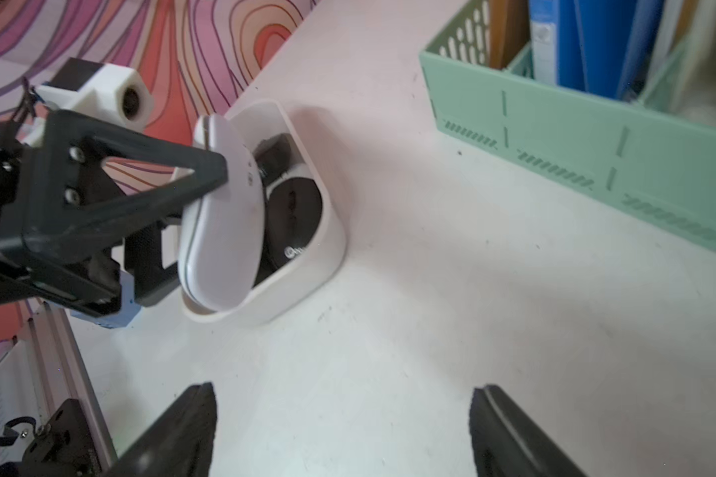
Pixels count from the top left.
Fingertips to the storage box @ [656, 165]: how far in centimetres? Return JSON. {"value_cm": 22.5}
